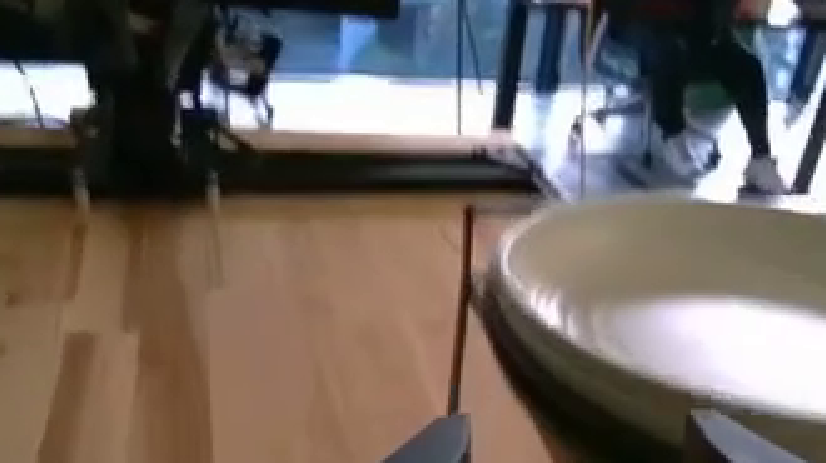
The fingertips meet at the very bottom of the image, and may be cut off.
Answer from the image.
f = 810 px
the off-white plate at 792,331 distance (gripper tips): 23.7 cm
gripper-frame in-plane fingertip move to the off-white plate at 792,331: right: 10.3 cm, down: 6.7 cm
